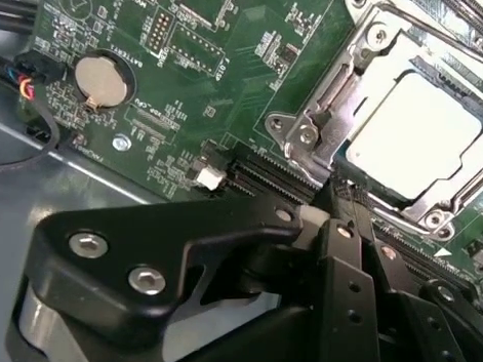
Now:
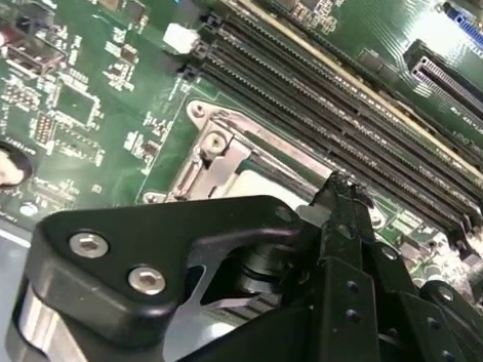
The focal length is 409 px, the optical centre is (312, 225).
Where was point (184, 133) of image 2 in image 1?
[332, 32]
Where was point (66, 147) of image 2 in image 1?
[182, 55]
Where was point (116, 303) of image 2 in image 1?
on the gripper
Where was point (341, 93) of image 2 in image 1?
out of view
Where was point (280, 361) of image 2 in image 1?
on the gripper
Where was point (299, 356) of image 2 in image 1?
on the gripper
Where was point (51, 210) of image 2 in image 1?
[147, 144]
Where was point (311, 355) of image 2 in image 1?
on the gripper
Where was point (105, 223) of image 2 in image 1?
on the gripper
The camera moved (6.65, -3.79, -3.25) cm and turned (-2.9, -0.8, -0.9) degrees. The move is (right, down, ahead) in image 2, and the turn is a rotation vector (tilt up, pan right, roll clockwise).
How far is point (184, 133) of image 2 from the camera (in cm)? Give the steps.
Same point in image 1: (332, 32)
Lens distortion: small
With the camera's turn undone = (332, 32) rotated by (2.9, 0.8, 0.9) degrees = (342, 6)
Disparity in x = 342 - 184 = 158 px
Pixels from centre = 342 - 312 = 30 px
Depth = (focal length × move right - pixels from centre × move ahead) / disparity = (409 × 6.65 - 30 × (-3.25)) / 158 = (2719.85 - (-97.5)) / 158 = 2817.35 / 158 = 17.8 cm
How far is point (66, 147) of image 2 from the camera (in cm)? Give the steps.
Same point in image 1: (182, 55)
Lens distortion: small
With the camera's turn undone = (182, 55) rotated by (2.9, 0.8, 0.9) degrees = (188, 29)
Disparity in x = 188 - 66 = 122 px
Pixels from centre = 188 - 312 = -124 px
Depth = (focal length × move right - pixels from centre × move ahead) / disparity = (409 × 6.65 - (-124) × (-3.25)) / 122 = (2719.85 - 403) / 122 = 2316.85 / 122 = 19.0 cm
